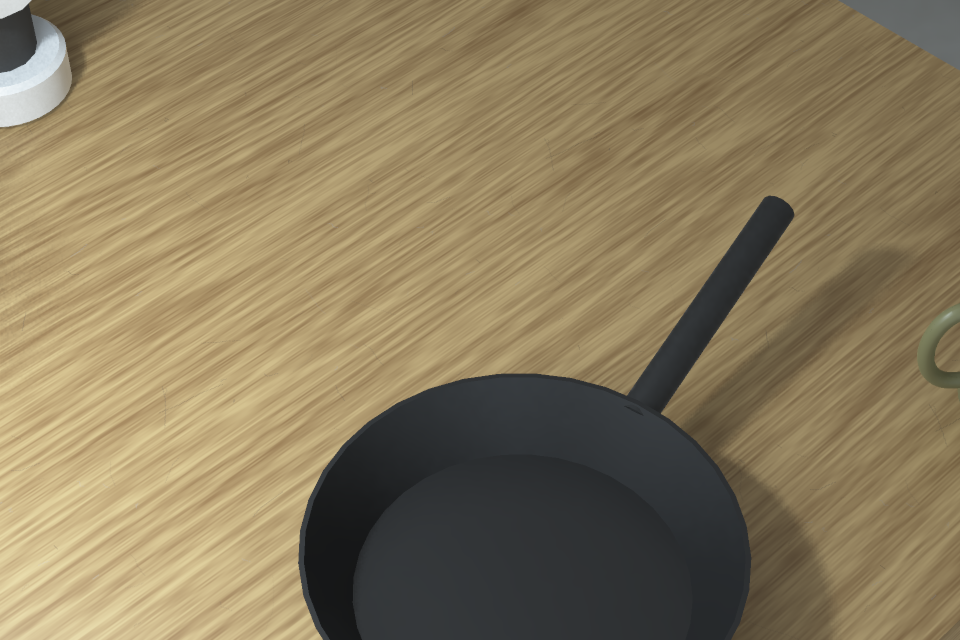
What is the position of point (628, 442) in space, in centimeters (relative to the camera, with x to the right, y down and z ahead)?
(8.5, 7.0, 104.2)

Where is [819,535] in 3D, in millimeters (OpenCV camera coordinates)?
(192, 122, 1030)

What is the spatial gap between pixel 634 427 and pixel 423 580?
0.149 meters

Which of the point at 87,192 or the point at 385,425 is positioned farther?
the point at 87,192

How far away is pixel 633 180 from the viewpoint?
1226 millimetres

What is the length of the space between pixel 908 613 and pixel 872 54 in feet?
1.573

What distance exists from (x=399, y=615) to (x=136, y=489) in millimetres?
176

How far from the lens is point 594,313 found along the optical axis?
45.01 inches

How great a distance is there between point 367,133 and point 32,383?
0.298 meters

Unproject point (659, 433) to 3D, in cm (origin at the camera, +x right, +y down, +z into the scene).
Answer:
(10.1, 6.4, 103.0)

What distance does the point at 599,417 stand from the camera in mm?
1047

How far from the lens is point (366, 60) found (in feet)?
4.289

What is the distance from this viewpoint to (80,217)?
119.6 centimetres

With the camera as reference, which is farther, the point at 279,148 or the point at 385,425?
the point at 279,148

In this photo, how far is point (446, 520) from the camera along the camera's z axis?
3.378 ft

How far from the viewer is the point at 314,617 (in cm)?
93.7

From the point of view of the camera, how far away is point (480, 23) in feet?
4.386

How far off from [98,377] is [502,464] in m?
0.253

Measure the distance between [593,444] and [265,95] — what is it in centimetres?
38.9

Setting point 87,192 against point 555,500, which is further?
point 87,192

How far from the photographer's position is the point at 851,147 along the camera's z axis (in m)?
1.250
